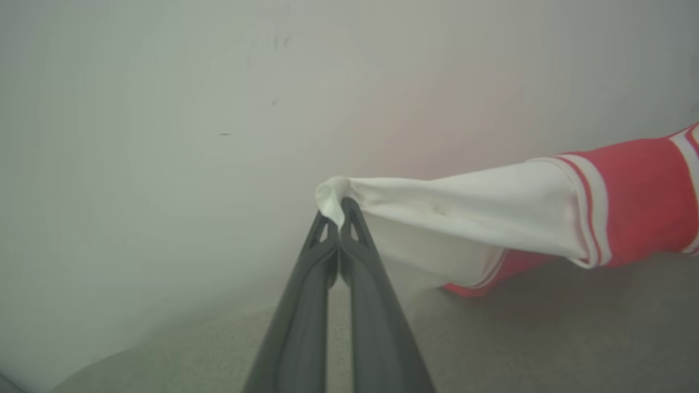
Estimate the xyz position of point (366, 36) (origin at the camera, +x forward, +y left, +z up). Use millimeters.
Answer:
(333, -25, 193)

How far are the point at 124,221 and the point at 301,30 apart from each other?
38.7 centimetres

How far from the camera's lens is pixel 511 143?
42.0 centimetres

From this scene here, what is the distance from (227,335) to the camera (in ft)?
0.846

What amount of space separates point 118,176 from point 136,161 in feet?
0.129

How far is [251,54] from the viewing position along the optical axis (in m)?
0.327

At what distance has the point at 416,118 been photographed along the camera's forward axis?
38.4 cm

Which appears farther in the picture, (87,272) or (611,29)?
(87,272)

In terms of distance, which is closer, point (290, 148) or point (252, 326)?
point (252, 326)

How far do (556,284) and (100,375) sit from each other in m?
0.439

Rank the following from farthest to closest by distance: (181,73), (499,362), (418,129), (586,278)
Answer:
(418,129) > (181,73) > (586,278) > (499,362)

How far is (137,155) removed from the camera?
14.26 inches

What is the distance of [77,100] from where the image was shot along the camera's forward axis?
12.77 inches

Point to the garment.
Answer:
(491, 207)

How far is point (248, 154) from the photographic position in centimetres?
37.9

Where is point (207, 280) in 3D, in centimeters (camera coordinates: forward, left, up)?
(44.5, 23.5, -15.5)

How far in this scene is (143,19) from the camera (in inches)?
11.76

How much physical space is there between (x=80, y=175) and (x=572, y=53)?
28.88 inches
